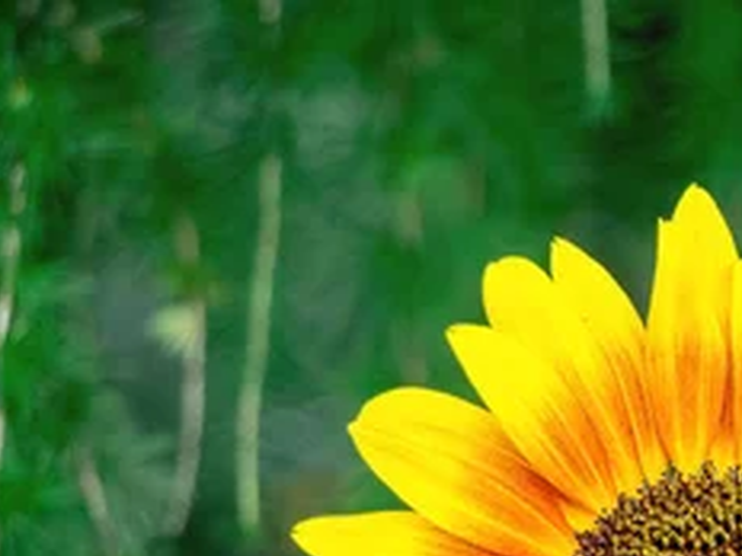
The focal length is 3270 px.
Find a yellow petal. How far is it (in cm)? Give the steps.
Location: (692, 327)
Edge pixels: (686, 468), (698, 186)
Span in pixels = √((698 − 686)² + (468 − 186)²) = 282 px
Physical span ≈ 4.8 cm
Distance from the camera = focal length × physical span / span in pixels = 3270 × 4.8 / 282 = 55.7 cm
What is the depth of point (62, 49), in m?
0.803
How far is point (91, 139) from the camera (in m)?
0.799
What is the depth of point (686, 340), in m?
0.562
